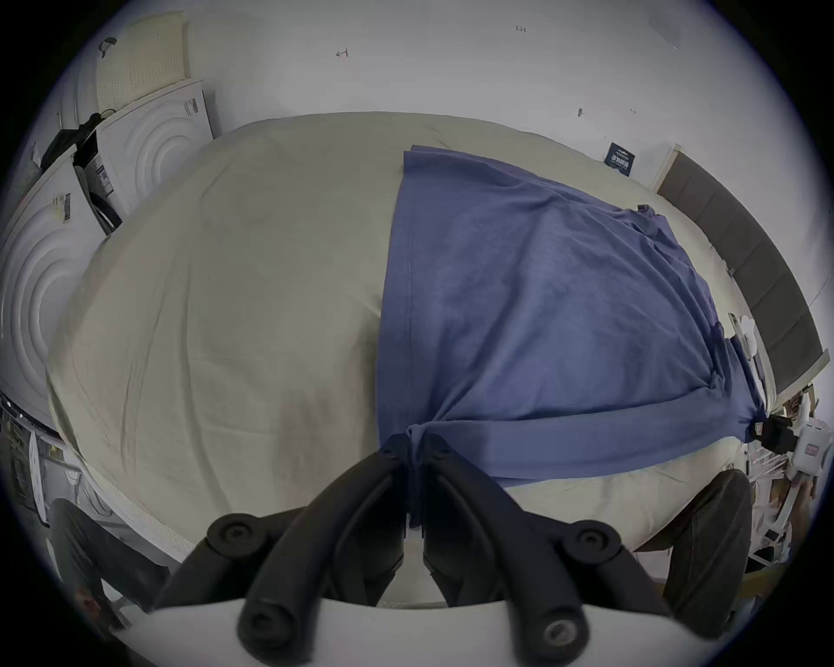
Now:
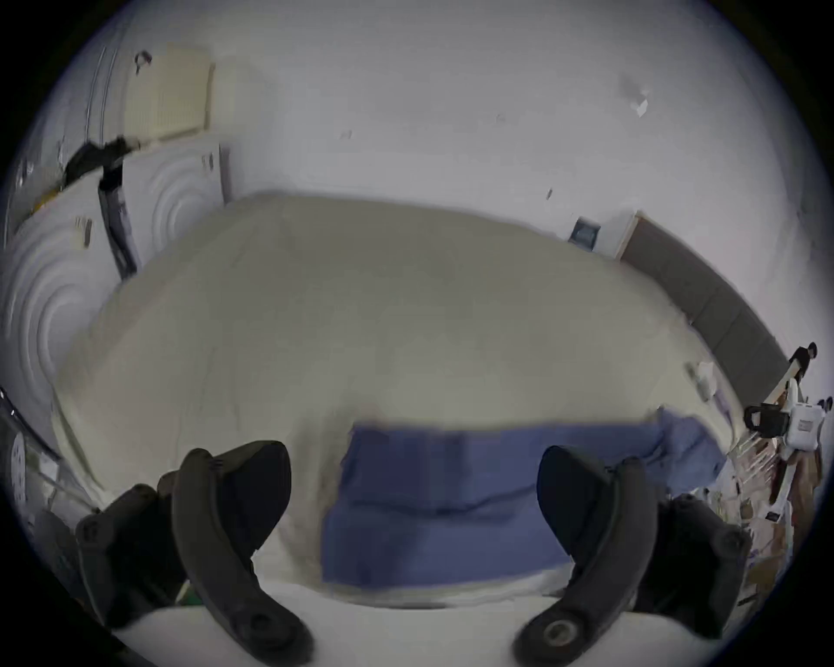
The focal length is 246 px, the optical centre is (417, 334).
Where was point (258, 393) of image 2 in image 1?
[204, 311]
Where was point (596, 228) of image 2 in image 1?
[630, 157]
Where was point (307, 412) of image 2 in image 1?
[259, 329]
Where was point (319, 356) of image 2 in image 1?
[286, 254]
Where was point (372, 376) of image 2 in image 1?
[356, 272]
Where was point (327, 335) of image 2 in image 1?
[301, 229]
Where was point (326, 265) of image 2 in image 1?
[313, 164]
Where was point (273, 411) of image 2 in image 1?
[217, 332]
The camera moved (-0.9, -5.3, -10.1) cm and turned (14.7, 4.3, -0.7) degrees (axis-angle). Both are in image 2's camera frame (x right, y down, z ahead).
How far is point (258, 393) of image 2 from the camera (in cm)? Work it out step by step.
In image 1: (204, 311)
Lens distortion: too large to triangulate
Depth ≈ 24.9 cm
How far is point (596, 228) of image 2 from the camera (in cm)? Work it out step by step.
In image 1: (630, 157)
Lens distortion: too large to triangulate
Depth ≈ 105.5 cm
